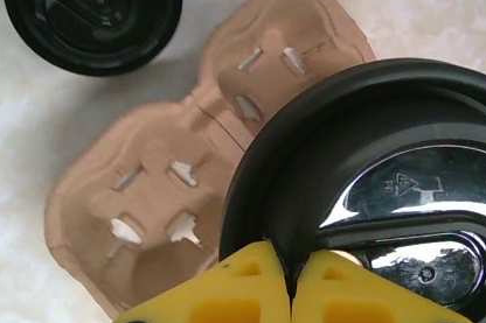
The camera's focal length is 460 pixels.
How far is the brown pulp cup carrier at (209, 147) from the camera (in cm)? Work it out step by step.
Actual size ≈ 21.1 cm
Edge pixels: (77, 279), (345, 12)
Apparent size = √((345 - 77)² + (279 - 12)²) = 378 px
Depth = focal length × actual size / apparent size = 460 × 21.1 / 378 = 25.7 cm
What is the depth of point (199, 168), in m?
0.29
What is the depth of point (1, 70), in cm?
25.8
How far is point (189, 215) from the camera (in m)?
0.29
